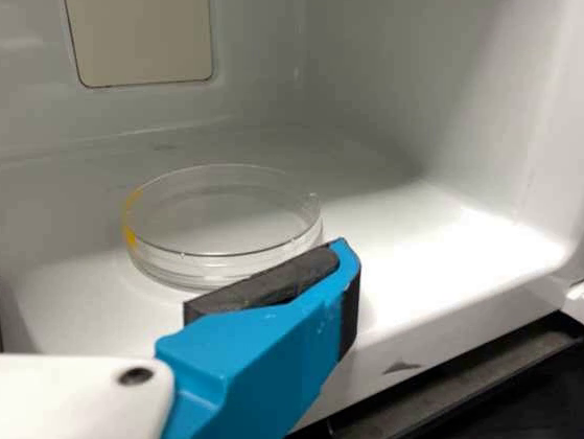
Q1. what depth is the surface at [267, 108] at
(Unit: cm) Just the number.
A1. 42.8

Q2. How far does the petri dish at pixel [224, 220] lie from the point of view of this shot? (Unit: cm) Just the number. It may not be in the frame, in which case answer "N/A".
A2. 25.9

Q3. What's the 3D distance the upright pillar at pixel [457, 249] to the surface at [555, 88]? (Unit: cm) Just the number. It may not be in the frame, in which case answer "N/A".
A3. N/A

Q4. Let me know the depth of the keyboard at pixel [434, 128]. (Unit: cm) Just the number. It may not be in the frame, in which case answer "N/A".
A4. N/A

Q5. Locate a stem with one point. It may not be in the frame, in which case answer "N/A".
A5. N/A

